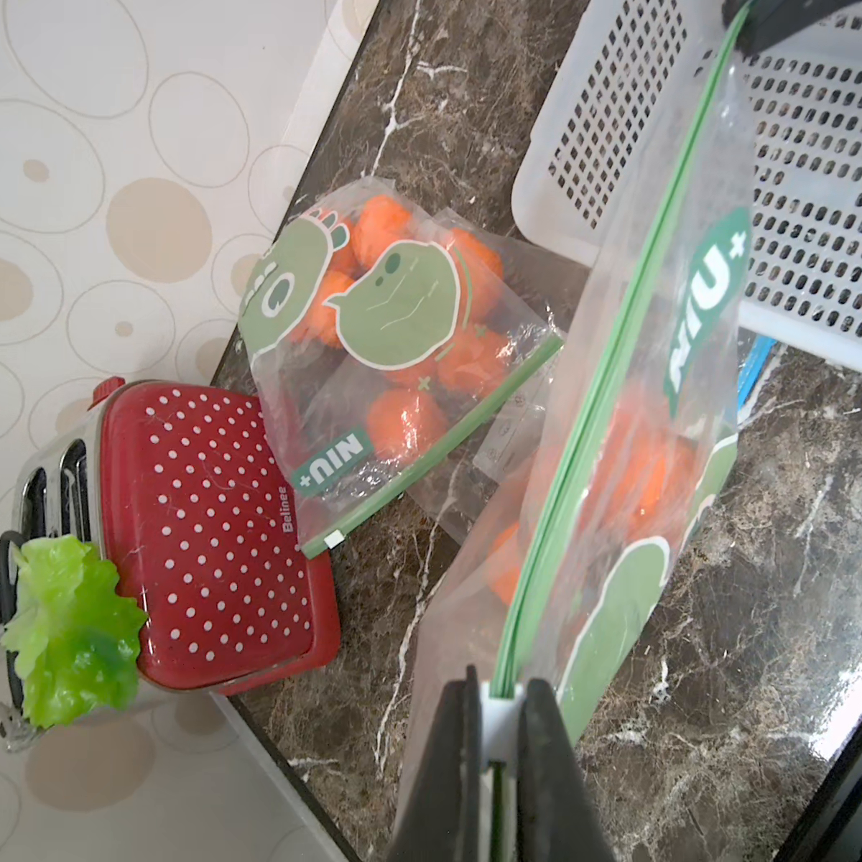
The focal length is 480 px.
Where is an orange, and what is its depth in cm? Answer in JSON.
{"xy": [407, 423], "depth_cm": 39.1}
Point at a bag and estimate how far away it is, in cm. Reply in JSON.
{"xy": [393, 339], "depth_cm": 39.5}
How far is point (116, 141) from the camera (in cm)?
47.9
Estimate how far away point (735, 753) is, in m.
0.340
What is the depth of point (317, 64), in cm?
59.0
